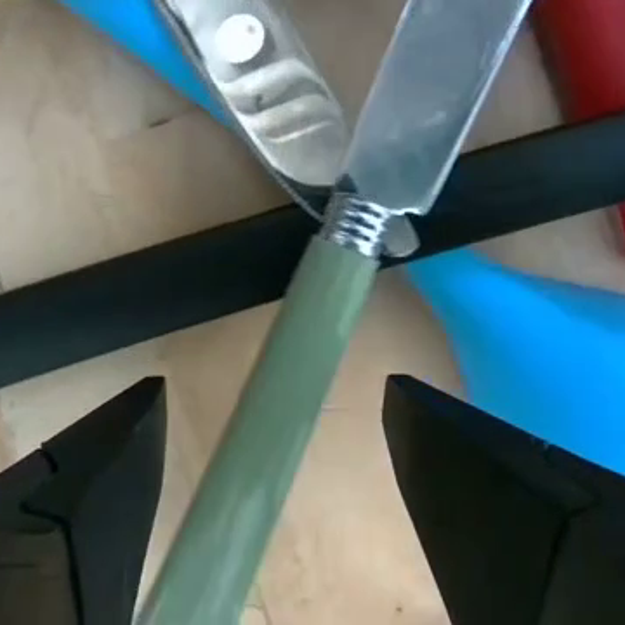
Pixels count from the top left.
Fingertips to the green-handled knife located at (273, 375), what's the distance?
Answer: Approx. 13 millimetres
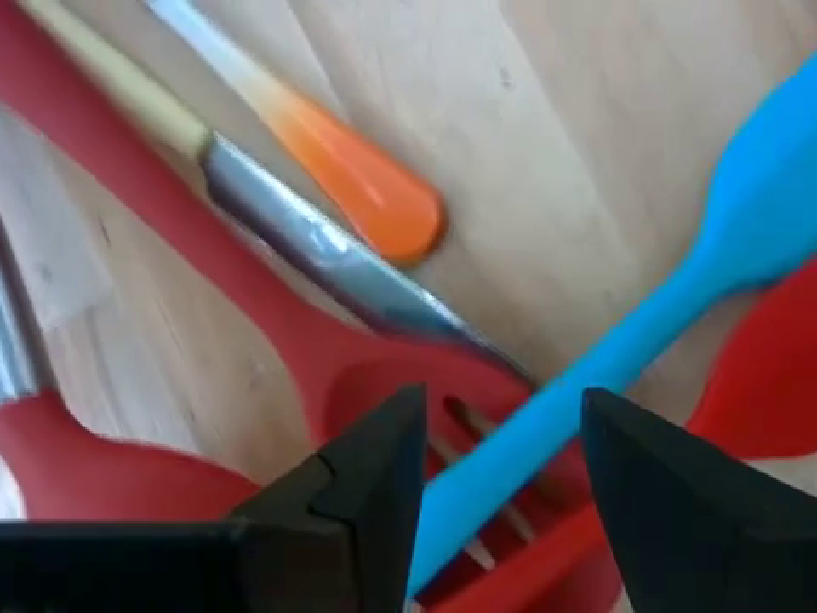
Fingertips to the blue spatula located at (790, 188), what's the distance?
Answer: Approx. 80 millimetres
